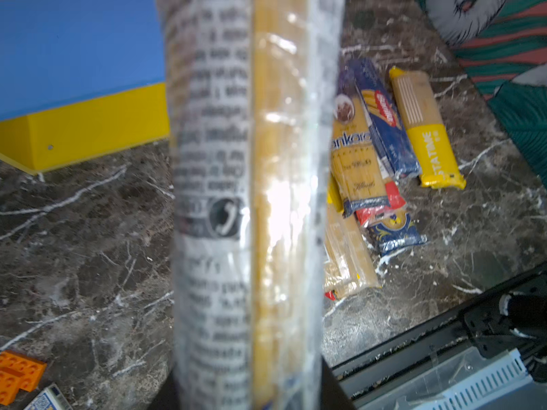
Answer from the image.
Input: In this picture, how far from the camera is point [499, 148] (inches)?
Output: about 22.5 in
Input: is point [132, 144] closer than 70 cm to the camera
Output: yes
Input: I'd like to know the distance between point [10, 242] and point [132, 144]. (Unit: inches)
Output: about 9.9 in
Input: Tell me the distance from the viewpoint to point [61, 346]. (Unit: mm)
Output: about 325 mm
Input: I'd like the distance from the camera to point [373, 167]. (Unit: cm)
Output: about 40.7 cm
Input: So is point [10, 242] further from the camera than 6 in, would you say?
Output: yes
